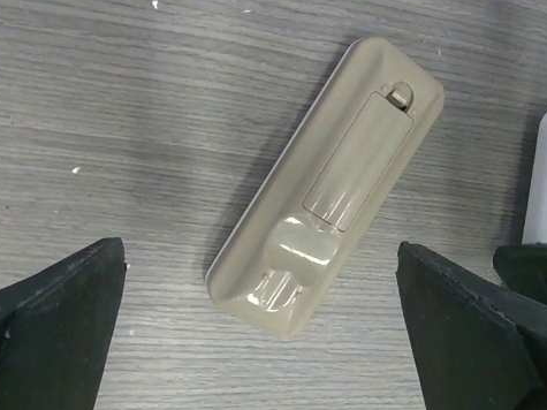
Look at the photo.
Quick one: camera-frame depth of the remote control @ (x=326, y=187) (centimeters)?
approx. 20.4cm

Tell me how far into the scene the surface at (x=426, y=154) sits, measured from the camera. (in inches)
approx. 9.4in

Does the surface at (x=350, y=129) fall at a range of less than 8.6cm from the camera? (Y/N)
N

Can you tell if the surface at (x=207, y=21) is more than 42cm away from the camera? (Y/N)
N

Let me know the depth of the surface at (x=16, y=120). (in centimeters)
approx. 18.9cm

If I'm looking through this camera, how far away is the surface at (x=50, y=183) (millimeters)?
approx. 196mm

